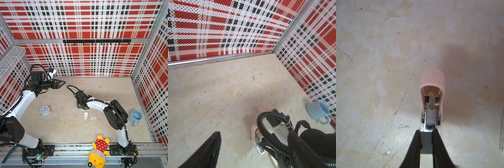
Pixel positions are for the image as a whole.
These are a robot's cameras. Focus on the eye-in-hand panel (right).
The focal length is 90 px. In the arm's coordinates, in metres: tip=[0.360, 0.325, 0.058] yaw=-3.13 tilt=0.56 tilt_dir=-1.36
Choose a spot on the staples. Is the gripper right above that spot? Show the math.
Staples: pixel (431, 117)
Spot straight below the gripper: (424, 135)
Gap right in the picture ≈ 0.006 m
Gap up in the picture ≈ 0.011 m
Picture right, in the arm's axes = (cos(yaw), sin(yaw)) = (cos(-3.13), sin(-3.13)) = (-1.000, -0.012)
Picture up, in the arm's axes = (-sin(yaw), cos(yaw)) = (0.012, -1.000)
Move = gap right · picture right + gap up · picture up = 0.006 · (-1.000, -0.012) + 0.011 · (0.012, -1.000) = (-0.006, -0.011) m
Goal = tip + move = (0.360, 0.325) + (-0.006, -0.011) = (0.354, 0.314) m
Distance to move = √((-0.006)² + (-0.011)²) = 0.013 m
Lined up (within 0.02 m)? 0.013 < 0.02, so yes
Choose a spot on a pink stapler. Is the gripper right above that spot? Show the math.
Pink stapler: pixel (432, 81)
Spot straight below the gripper: (424, 135)
Gap right in the picture ≈ 0.011 m
Gap up in the picture ≈ 0.049 m
Picture right, in the arm's axes = (cos(yaw), sin(yaw)) = (cos(-3.13), sin(-3.13)) = (-1.000, -0.012)
Picture up, in the arm's axes = (-sin(yaw), cos(yaw)) = (0.012, -1.000)
Move = gap right · picture right + gap up · picture up = 0.011 · (-1.000, -0.012) + 0.049 · (0.012, -1.000) = (-0.010, -0.049) m
Goal = tip + move = (0.360, 0.325) + (-0.010, -0.049) = (0.350, 0.276) m
Distance to move = √((-0.010)² + (-0.049)²) = 0.050 m
Lined up (within 0.02 m)? 0.050 ≥ 0.02, so no
